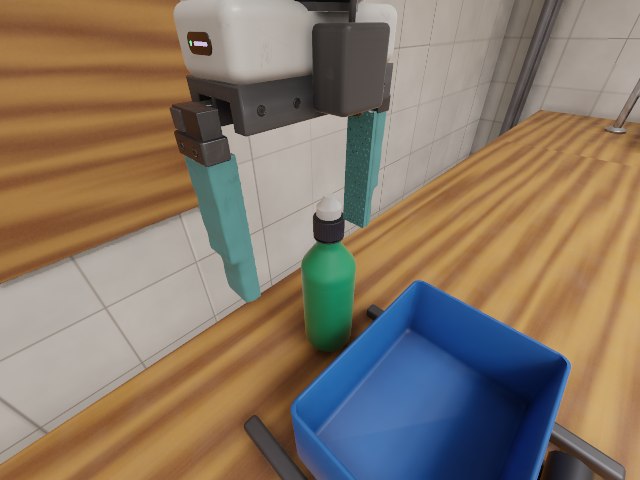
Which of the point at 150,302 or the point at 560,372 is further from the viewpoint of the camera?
the point at 150,302

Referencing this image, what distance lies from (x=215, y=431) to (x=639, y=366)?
536mm

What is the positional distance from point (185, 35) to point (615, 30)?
1.886 meters

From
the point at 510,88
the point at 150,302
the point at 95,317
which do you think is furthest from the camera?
the point at 510,88

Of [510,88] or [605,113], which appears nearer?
[605,113]

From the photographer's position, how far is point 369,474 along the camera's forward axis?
26.0 centimetres

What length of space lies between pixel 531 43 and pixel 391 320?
1653 mm

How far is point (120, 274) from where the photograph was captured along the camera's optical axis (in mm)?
595

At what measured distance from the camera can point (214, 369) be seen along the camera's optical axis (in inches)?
15.13

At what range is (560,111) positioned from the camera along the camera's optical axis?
1.465 metres

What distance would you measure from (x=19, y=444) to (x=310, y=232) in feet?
2.712

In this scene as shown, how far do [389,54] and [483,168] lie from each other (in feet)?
2.856

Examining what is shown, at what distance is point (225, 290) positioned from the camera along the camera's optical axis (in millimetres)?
822

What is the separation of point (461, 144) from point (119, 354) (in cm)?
182.1

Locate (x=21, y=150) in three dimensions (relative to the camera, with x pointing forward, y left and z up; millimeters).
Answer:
(404, 412, 123)

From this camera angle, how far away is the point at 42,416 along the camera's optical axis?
1.965ft

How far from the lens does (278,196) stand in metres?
0.821

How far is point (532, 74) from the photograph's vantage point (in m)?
1.440

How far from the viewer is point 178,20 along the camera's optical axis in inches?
4.87

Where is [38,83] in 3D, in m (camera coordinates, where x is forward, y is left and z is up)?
(0.390, 0.375, 0.208)

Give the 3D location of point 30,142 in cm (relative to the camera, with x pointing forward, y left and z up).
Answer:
(40.7, 40.3, 13.6)

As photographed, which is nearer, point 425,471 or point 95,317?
point 425,471

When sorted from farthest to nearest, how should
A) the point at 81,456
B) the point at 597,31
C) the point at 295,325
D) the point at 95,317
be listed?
the point at 597,31, the point at 95,317, the point at 295,325, the point at 81,456
